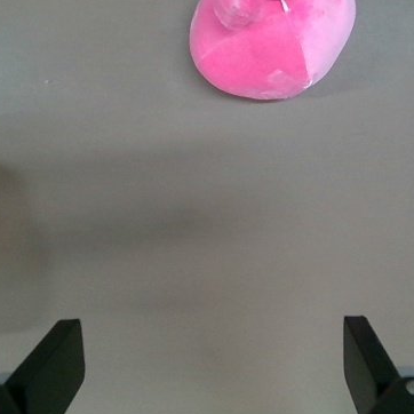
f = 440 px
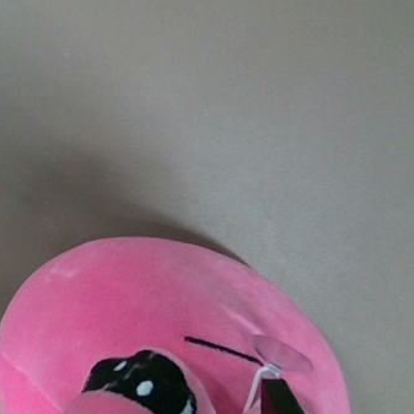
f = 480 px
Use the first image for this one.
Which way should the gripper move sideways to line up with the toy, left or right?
Right

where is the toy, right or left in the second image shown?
Left

